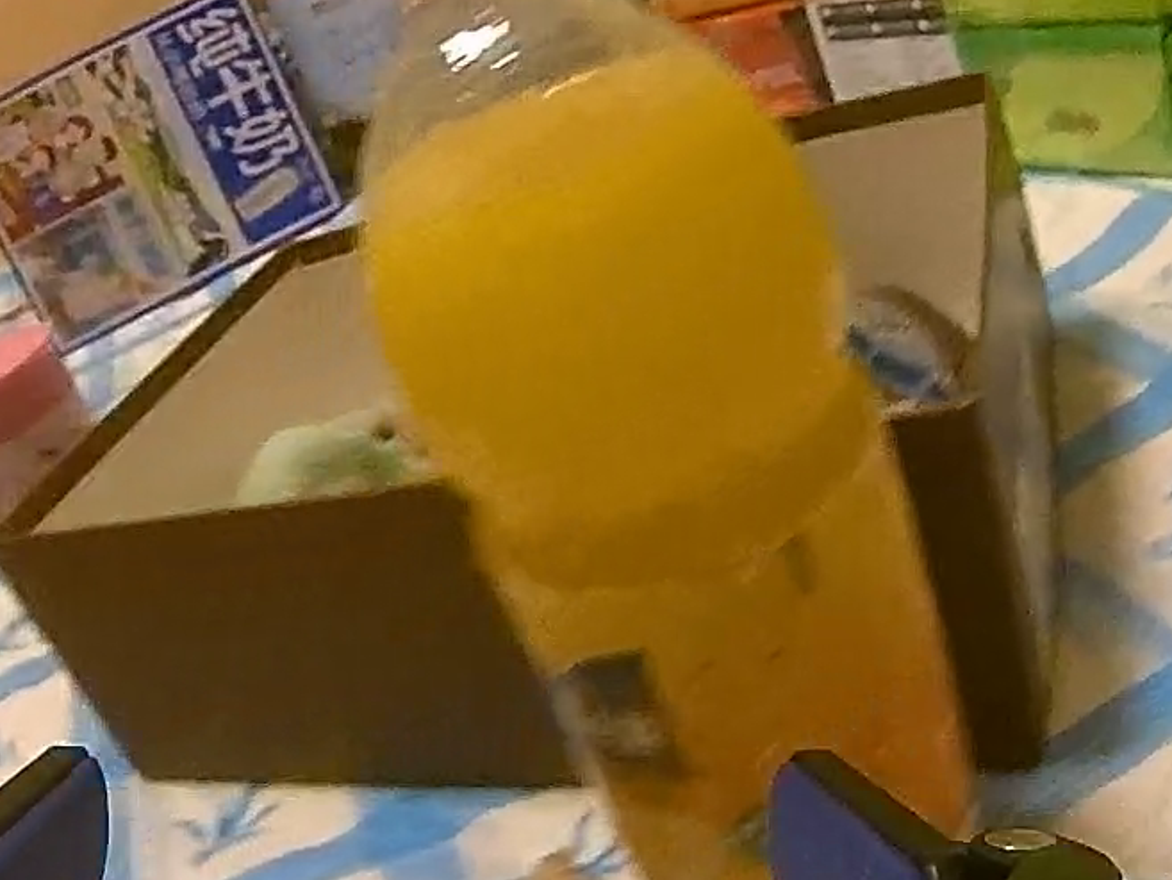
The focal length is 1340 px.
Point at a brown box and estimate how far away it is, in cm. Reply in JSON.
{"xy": [370, 627], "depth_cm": 39.9}
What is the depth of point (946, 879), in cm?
10.1
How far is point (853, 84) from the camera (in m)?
0.789
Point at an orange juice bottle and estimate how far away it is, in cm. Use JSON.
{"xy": [655, 466], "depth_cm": 22.7}
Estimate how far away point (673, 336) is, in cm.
21.8
